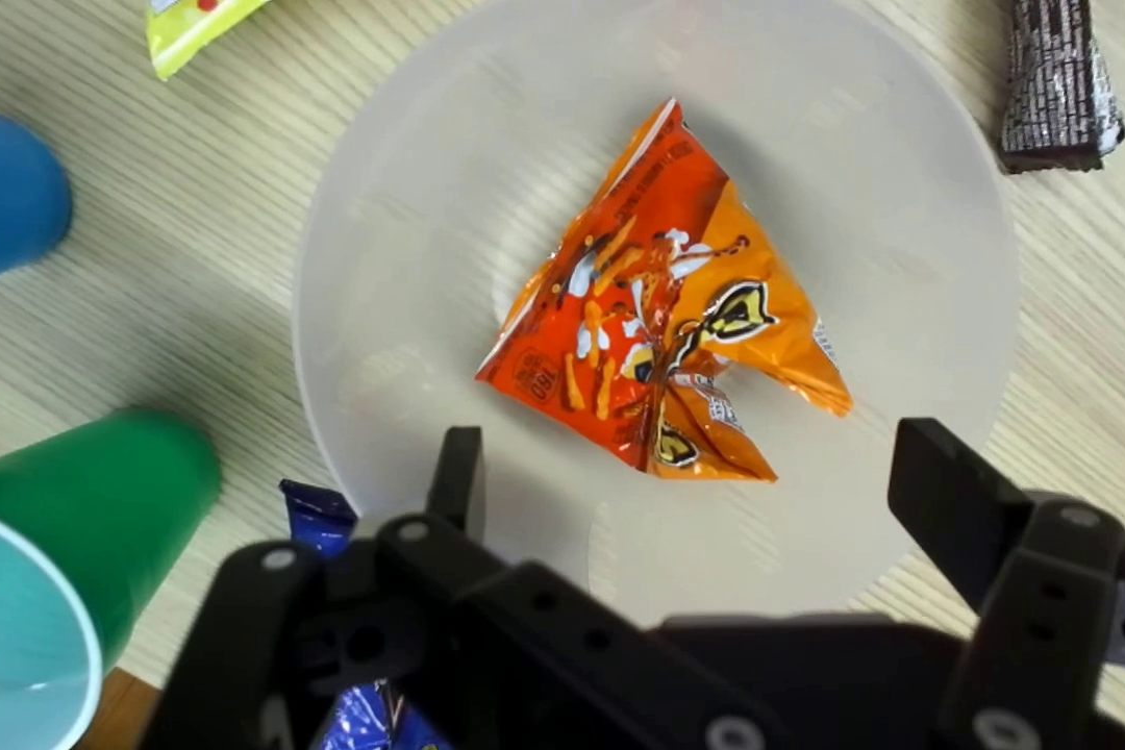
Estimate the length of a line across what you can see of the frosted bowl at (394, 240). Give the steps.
Physical size ≈ 19.8 cm
Edge pixels: (294, 312), (1018, 312)
Size in the image = 1018 - 294 = 724 px
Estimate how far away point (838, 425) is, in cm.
26.7
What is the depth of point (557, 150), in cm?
27.6
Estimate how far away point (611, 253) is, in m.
0.245
